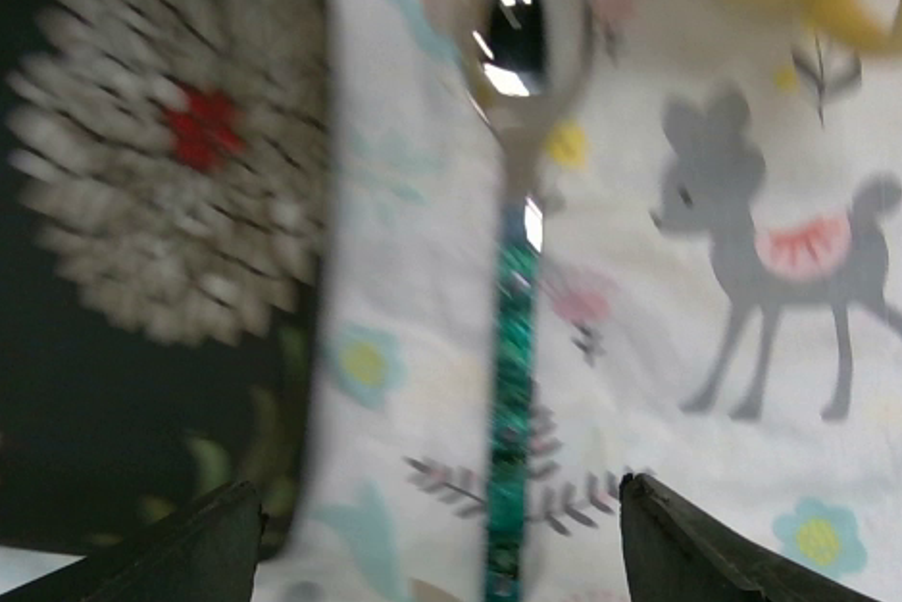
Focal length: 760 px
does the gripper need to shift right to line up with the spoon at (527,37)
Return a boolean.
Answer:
True
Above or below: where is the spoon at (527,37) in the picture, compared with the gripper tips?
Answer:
Above
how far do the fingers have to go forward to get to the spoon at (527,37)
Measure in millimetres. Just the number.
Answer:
139
